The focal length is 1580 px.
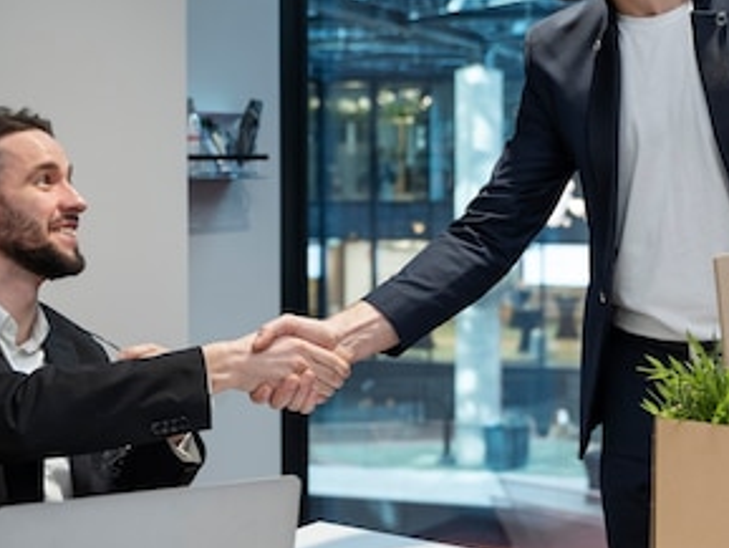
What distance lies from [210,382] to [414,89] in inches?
86.4

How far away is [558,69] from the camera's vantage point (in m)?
2.29

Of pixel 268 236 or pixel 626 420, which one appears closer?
pixel 626 420

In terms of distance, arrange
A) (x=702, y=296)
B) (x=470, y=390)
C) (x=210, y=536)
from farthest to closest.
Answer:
(x=470, y=390) → (x=702, y=296) → (x=210, y=536)

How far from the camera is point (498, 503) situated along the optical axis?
414 centimetres

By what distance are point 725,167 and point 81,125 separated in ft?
5.69

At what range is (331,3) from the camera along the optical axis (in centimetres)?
430

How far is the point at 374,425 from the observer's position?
170 inches

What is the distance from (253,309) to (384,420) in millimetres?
466

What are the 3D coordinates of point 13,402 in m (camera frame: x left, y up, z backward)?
(0.44, -0.16, -1.99)

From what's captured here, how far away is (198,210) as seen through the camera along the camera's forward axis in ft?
13.6

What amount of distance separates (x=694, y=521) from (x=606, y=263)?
0.73 metres

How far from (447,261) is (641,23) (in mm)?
449

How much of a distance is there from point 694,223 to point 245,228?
7.34ft

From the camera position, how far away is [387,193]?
166 inches

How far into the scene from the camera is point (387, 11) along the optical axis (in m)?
4.21

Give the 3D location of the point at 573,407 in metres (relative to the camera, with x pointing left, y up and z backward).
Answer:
(-0.53, -0.34, -3.99)

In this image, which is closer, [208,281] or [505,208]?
[505,208]

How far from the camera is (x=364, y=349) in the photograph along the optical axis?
87.8 inches

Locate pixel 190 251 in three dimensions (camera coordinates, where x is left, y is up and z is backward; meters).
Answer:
(0.46, 0.06, -4.14)

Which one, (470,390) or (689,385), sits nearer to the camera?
(689,385)

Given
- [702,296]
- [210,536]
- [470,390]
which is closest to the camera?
[210,536]

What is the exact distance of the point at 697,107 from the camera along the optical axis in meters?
2.19
